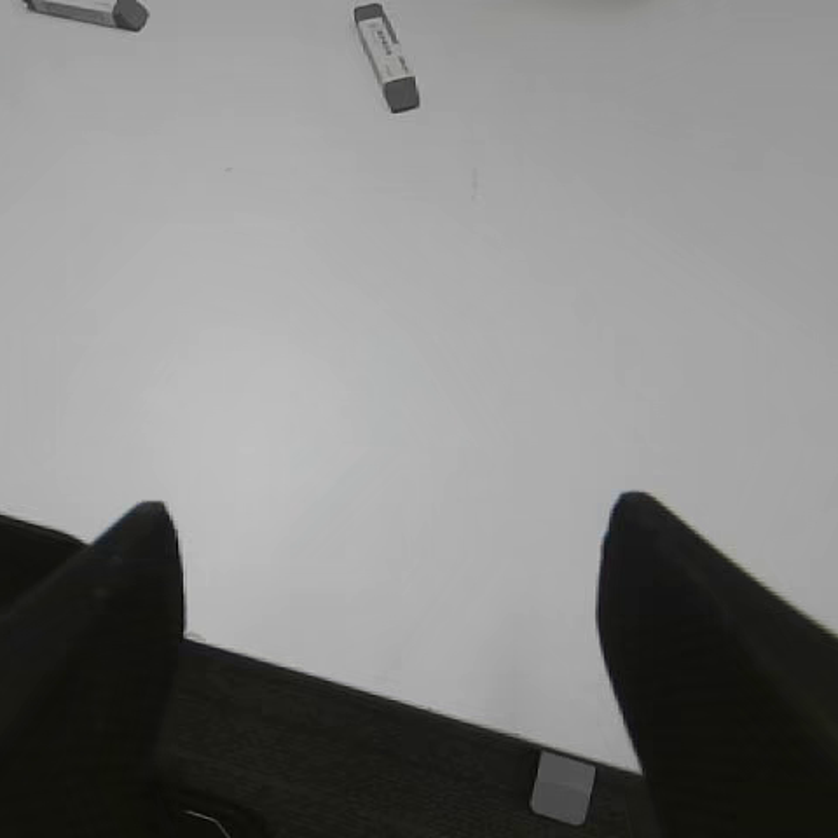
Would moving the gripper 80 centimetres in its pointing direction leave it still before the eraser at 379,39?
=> no
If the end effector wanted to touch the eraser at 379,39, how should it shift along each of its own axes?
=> 0.1 centimetres to the left, then 5.4 centimetres up, then 36.7 centimetres forward
